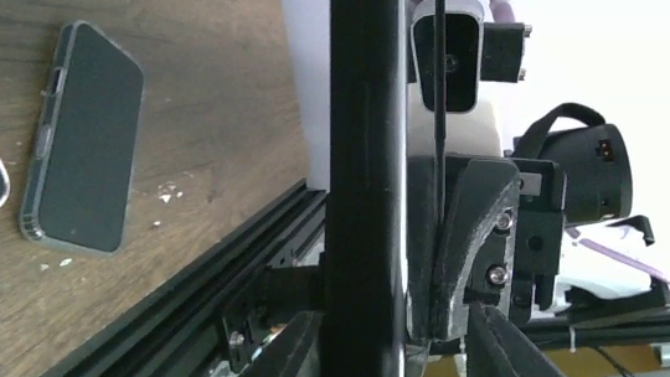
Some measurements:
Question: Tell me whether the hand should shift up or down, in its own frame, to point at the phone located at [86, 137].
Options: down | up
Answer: down

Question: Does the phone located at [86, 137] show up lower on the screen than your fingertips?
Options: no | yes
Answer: no

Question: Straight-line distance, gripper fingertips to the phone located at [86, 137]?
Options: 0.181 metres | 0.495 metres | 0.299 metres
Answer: 0.299 metres

